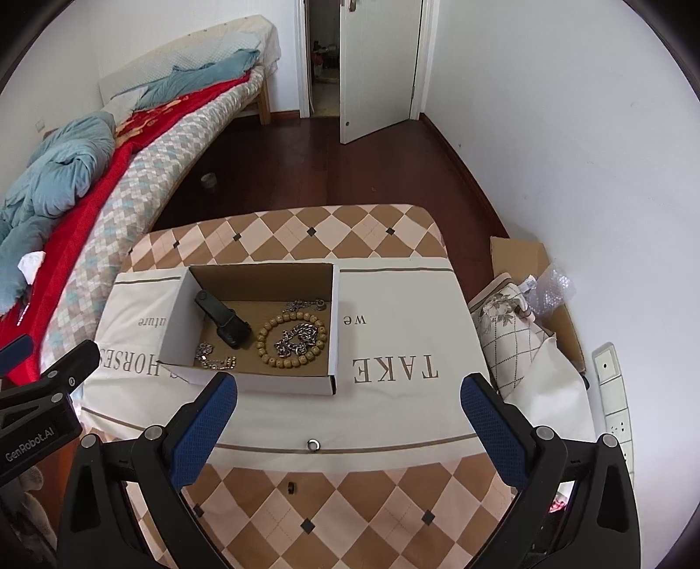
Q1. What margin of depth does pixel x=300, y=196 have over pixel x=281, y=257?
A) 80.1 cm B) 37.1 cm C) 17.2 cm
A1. A)

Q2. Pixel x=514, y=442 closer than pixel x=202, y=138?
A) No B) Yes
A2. B)

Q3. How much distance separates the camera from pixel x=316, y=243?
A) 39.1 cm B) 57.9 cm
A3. A)

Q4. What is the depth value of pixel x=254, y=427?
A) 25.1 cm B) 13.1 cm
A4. A)

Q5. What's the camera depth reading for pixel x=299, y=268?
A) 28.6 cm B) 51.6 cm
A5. A)

